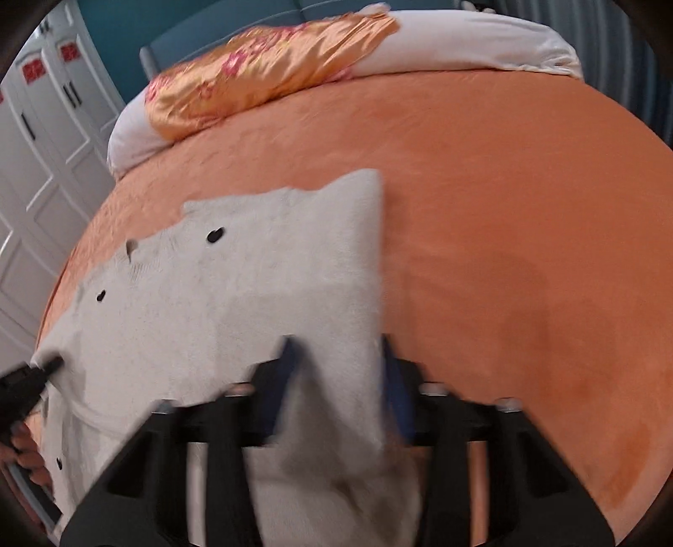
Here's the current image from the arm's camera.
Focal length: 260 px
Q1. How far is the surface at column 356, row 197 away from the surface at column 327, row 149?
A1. Around 14.3 cm, point to point.

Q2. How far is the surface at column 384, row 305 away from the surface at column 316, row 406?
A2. Around 6.8 cm, point to point.

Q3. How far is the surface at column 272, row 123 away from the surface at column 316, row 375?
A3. Around 44.1 cm, point to point.

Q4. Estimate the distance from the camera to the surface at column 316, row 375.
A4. Roughly 11.6 cm from the viewpoint.

